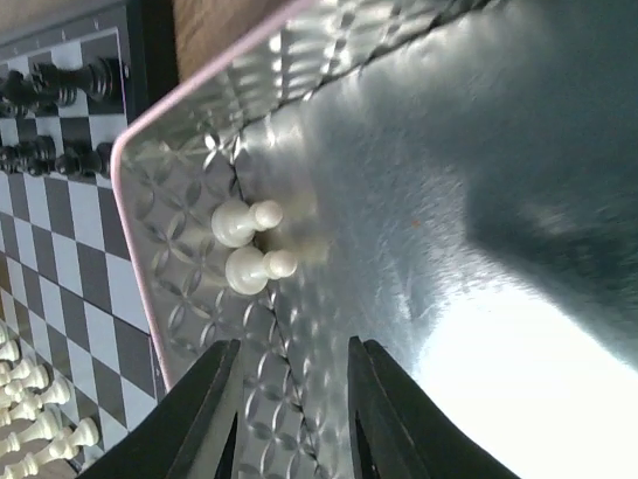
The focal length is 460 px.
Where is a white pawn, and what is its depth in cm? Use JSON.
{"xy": [249, 269], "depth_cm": 14.7}
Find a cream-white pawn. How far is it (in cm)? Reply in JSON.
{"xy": [7, 353], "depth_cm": 34.5}
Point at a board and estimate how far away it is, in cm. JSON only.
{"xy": [62, 289], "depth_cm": 25.9}
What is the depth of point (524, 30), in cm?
9.4
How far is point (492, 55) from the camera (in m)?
0.098
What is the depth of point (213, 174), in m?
0.153
